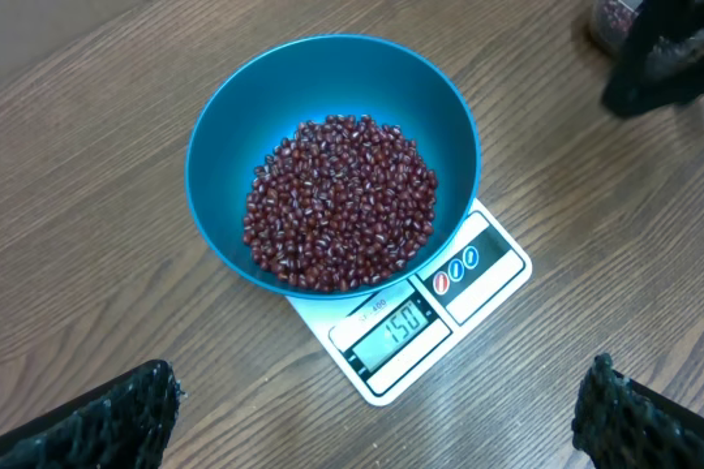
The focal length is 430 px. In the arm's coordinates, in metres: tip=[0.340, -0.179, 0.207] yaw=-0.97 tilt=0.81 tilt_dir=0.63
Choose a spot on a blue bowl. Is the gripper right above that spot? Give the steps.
Blue bowl: pixel (337, 73)
Spot straight below the gripper: (390, 390)
Offset right in the image ≈ -0.037 m
Offset up in the image ≈ 0.204 m
Image right, in the arm's axes = (cos(yaw), sin(yaw)) = (cos(-0.97), sin(-0.97)) = (0.565, -0.825)
Image up, in the arm's axes = (-sin(yaw), cos(yaw)) = (0.825, 0.565)
Move = offset right * image right + offset up * image up = -0.037 * (0.565, -0.825) + 0.204 * (0.825, 0.565) = (0.147, 0.146) m
New position = tip + move = (0.340, -0.179) + (0.147, 0.146) = (0.487, -0.033) m
Length of the move = sqrt(0.147^2 + 0.146^2) = 0.207 m
Lined up (within 0.02 m)? 0.207 >= 0.02, so no
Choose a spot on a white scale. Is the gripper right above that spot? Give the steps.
White scale: pixel (386, 331)
Spot straight below the gripper: (390, 390)
Offset right in the image ≈ -0.003 m
Offset up in the image ≈ 0.038 m
Image right, in the arm's axes = (cos(yaw), sin(yaw)) = (cos(-0.97), sin(-0.97)) = (0.565, -0.825)
Image up, in the arm's axes = (-sin(yaw), cos(yaw)) = (0.825, 0.565)
Move = offset right * image right + offset up * image up = -0.003 * (0.565, -0.825) + 0.038 * (0.825, 0.565) = (0.030, 0.024) m
New position = tip + move = (0.340, -0.179) + (0.030, 0.024) = (0.370, -0.155) m
Length of the move = sqrt(0.030^2 + 0.024^2) = 0.038 m
Lined up (within 0.02 m)? 0.038 >= 0.02, so no
